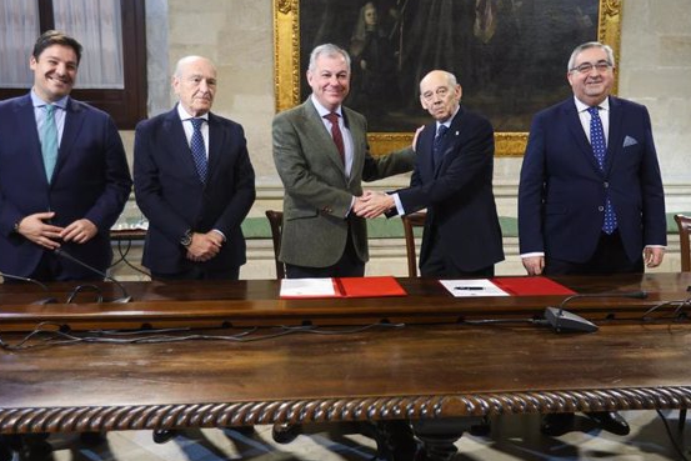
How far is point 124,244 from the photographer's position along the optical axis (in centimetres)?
501

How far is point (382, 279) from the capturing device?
88.8 inches

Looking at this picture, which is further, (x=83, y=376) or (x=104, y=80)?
(x=104, y=80)

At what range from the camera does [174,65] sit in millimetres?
5301

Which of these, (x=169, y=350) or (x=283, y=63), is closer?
(x=169, y=350)

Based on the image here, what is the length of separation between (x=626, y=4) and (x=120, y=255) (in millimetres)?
4730

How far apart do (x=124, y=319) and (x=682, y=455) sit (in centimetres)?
210

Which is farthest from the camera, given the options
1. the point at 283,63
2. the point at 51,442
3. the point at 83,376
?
the point at 283,63

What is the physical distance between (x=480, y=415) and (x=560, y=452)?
4.79ft

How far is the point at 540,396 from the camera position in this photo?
4.23 feet

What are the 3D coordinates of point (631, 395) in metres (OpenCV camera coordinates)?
(0.56, 0.32, 1.31)

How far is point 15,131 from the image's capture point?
8.08 ft

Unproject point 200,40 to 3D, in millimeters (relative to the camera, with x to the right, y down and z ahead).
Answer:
(-1184, -1550, 5285)

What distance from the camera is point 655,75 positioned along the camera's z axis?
5.86m

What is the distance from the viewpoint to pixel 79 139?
2536 mm

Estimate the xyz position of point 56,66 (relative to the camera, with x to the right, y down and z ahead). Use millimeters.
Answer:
(-1099, -623, 2439)

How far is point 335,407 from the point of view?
4.03 feet

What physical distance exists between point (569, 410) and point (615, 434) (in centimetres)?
164

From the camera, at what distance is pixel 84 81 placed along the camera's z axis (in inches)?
228

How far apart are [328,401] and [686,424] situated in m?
2.21

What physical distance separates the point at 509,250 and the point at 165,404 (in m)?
4.28

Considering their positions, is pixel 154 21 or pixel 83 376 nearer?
pixel 83 376

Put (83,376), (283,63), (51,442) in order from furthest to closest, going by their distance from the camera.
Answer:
(283,63), (51,442), (83,376)
